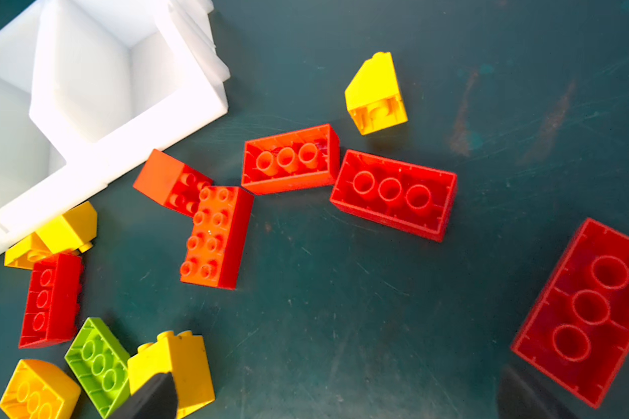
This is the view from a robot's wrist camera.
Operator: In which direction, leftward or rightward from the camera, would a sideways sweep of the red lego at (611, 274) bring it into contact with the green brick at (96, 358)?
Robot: leftward
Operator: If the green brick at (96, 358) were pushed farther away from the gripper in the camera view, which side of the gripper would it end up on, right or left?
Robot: left
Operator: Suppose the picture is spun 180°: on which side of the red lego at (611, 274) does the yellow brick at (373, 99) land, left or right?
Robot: right
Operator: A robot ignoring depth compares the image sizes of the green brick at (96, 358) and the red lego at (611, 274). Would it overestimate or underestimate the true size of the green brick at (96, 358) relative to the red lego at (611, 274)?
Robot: underestimate
